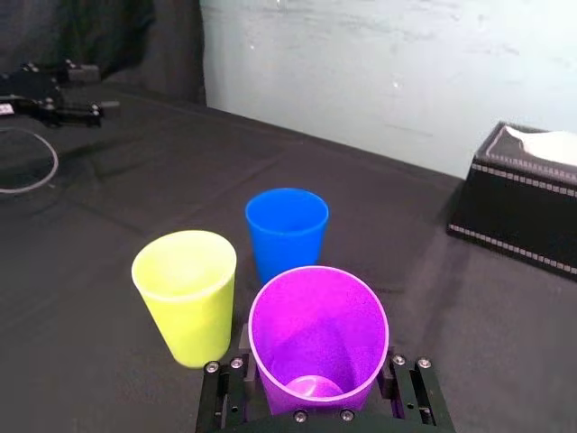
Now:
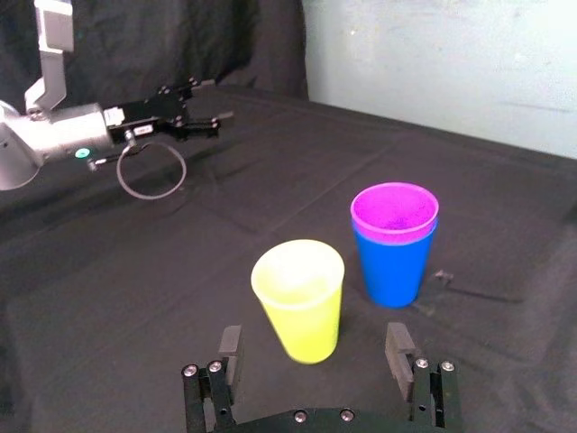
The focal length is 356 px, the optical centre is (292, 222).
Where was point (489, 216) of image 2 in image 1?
[375, 218]
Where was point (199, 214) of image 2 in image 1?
[73, 213]
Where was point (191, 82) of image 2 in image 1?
[68, 64]
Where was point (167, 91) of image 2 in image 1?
[35, 69]
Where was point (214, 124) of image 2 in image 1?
[95, 112]
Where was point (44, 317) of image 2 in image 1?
out of view
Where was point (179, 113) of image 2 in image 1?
[51, 95]
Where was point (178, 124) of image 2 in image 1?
[49, 106]
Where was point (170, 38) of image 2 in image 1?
[45, 19]
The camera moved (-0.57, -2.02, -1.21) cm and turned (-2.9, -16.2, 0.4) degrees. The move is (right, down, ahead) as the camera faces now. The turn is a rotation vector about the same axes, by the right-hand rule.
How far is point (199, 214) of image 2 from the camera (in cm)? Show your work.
Match in image 1: (73, 213)
Lens distortion: small
With the camera's turn undone = (73, 213) rotated by (2.9, 16.2, -0.4) degrees = (194, 198)
Parallax in y = 198 - 214 = -16 px
Pixels from centre = 198 - 222 = -24 px
Depth = (focal length * move down - pixels from centre * move ahead) / parallax = (356 * (-2.02) - (-24) * (-1.21)) / (-16) = (-719.12 - 29.04) / (-16) = -748.16 / (-16) = 46.8 cm
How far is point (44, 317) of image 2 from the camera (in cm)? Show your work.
Match in image 1: out of view, so can't triangulate
Depth by eye ≈ 36.1 cm
